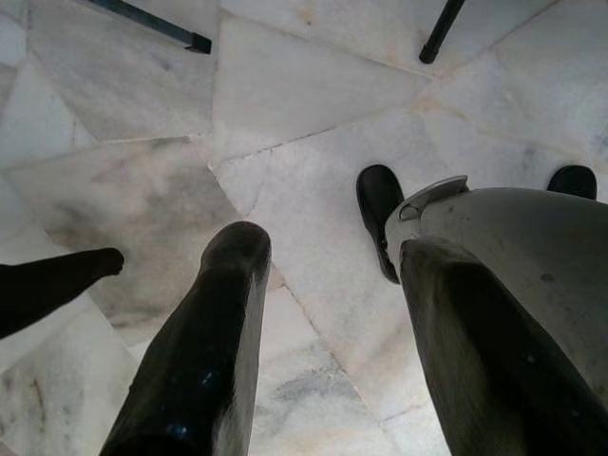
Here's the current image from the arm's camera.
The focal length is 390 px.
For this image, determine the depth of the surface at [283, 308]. 64.5 cm
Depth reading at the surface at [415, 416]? 65.3 cm
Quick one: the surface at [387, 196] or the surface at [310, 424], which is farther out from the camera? the surface at [310, 424]
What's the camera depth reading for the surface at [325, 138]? 60.3 cm
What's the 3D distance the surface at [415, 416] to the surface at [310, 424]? 18.1 cm
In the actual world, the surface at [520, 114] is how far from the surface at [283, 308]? 47.7 cm
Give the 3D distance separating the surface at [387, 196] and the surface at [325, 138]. 13.2 cm
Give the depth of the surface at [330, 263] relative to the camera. 62.9 cm
